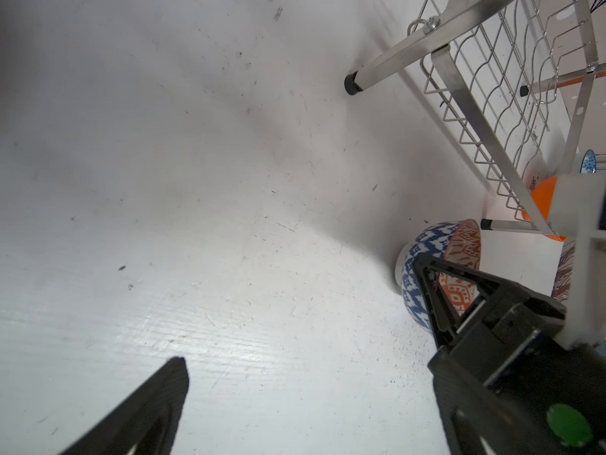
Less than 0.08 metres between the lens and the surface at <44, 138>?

no

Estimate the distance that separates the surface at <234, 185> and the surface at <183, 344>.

0.107 metres

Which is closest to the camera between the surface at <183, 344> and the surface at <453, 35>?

the surface at <453, 35>

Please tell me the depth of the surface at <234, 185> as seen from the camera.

0.182 metres

